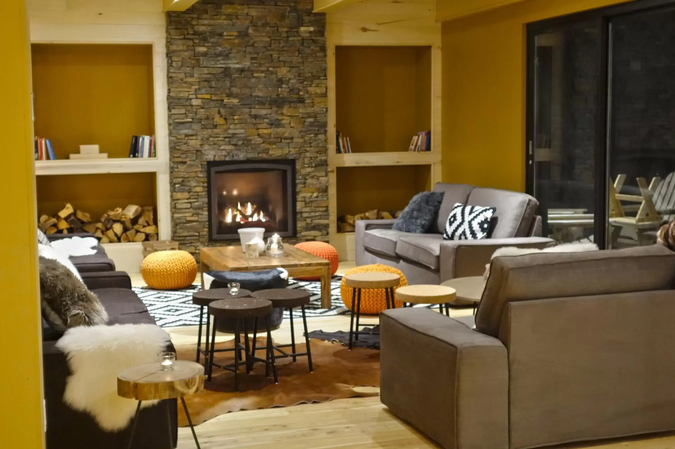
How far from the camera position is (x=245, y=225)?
8977 mm

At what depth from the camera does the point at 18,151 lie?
2918 millimetres

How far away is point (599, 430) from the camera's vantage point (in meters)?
3.84

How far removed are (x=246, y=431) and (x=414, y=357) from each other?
2.83 ft

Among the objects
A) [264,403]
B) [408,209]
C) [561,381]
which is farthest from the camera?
[408,209]

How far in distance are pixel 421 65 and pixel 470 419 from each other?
22.5 ft

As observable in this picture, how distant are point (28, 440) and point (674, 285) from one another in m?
2.73

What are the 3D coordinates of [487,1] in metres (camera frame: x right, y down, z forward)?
(1.36, -2.02, 8.08)

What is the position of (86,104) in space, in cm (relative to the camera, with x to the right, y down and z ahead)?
(-254, -122, 902)

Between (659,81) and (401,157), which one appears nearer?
(659,81)

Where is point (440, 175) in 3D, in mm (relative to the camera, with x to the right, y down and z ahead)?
(1123, -537, 9672)

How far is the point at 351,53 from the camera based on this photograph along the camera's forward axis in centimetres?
984

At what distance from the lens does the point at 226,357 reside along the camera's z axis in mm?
5449

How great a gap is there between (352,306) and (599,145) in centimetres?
273

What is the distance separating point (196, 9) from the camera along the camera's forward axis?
855 centimetres

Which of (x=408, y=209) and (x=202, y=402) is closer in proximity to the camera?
(x=202, y=402)

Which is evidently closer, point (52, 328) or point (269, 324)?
point (52, 328)

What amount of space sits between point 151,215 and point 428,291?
4.70 metres

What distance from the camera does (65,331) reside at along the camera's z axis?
3.88 metres

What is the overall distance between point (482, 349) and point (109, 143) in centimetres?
639

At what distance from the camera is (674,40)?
635 centimetres

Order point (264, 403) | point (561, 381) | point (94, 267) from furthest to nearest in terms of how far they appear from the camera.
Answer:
point (94, 267) > point (264, 403) > point (561, 381)

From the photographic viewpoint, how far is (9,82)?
2.87 meters
